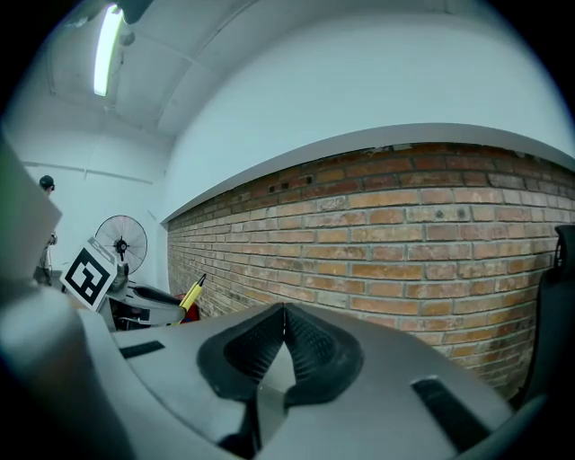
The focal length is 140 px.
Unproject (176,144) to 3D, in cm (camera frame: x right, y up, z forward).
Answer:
(-181.0, 143.0, 161.4)

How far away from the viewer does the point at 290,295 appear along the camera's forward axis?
1.746ft

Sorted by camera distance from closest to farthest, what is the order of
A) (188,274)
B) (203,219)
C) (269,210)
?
(269,210), (203,219), (188,274)

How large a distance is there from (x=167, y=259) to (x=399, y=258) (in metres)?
2.654

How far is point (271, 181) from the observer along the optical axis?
62.9cm

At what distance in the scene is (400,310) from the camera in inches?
12.49

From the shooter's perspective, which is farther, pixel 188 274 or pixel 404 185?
pixel 188 274

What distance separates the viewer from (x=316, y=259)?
48.7 cm

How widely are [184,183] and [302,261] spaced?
1201 millimetres

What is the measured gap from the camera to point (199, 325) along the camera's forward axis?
0.203 ft

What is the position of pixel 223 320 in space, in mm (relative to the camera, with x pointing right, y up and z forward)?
(-41, -57, 73)

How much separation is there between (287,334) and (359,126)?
468mm

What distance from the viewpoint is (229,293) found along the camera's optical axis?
2.467 ft

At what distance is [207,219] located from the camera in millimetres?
959

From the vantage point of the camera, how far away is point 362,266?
15.74 inches

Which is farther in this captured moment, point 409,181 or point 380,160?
point 380,160

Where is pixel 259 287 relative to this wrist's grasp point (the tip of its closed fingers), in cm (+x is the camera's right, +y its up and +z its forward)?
(-13.1, -21.6, 51.9)

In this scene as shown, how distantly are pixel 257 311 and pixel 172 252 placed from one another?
2.111 meters

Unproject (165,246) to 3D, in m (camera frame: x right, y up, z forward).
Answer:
(-1.925, -0.235, 1.717)

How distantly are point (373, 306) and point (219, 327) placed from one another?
0.476 metres

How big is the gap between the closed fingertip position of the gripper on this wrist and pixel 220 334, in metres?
0.057

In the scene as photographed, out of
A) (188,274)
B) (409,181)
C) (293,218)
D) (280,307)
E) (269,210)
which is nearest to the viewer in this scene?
(280,307)

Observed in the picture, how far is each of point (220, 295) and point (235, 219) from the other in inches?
20.41

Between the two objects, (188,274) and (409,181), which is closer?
(409,181)

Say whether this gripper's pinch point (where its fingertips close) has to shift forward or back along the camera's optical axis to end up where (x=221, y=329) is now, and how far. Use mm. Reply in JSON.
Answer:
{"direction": "back", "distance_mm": 44}

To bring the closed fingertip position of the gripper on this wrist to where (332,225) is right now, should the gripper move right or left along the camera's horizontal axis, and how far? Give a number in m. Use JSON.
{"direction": "right", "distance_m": 0.167}

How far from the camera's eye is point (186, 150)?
1128mm
